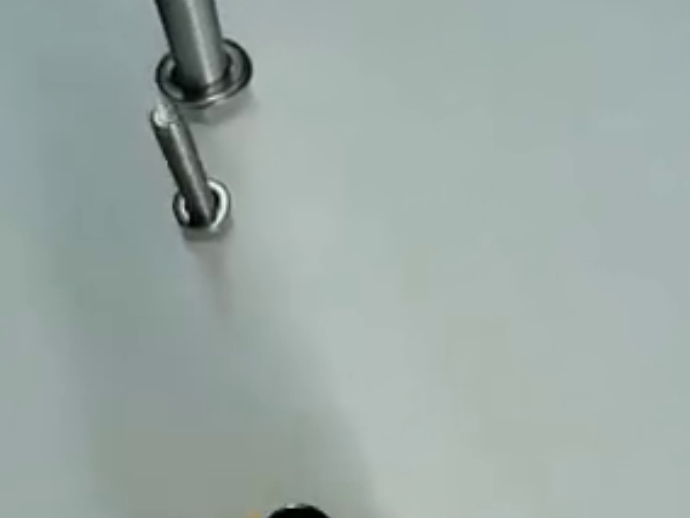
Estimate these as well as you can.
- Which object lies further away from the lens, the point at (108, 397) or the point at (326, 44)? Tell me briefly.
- The point at (326, 44), I'd say.
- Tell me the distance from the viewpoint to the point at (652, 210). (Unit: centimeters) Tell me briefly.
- 19.6 centimeters.
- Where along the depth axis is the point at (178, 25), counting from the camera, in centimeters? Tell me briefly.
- About 15.4 centimeters.
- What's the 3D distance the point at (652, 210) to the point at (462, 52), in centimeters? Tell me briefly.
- Looks like 10.9 centimeters.
